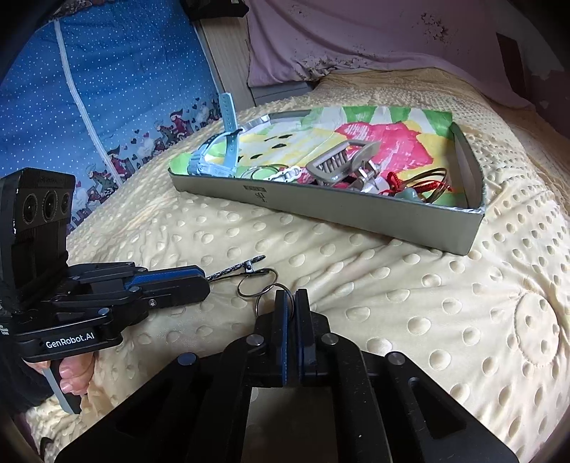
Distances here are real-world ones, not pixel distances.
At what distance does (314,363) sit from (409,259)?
0.273 feet

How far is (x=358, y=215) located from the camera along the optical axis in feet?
0.44

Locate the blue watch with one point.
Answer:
(221, 157)

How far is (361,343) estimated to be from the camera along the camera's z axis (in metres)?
0.09

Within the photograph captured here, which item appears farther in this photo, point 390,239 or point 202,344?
point 390,239

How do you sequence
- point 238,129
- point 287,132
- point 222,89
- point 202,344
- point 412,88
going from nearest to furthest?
point 202,344 < point 238,129 < point 287,132 < point 412,88 < point 222,89

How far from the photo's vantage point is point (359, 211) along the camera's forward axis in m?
0.13

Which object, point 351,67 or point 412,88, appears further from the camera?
point 351,67

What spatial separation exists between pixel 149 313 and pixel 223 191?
0.13m

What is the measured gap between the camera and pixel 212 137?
8.58 inches

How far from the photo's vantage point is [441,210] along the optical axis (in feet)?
0.31

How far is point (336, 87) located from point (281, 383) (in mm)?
968

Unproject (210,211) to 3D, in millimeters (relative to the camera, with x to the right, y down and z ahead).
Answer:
(-72, -27, 196)

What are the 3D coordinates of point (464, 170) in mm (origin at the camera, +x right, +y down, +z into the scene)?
(169, -66, 150)

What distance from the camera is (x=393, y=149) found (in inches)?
9.02

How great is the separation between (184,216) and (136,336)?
0.12 meters

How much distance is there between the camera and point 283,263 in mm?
144

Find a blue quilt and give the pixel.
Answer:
(107, 89)

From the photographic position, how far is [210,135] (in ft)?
1.51
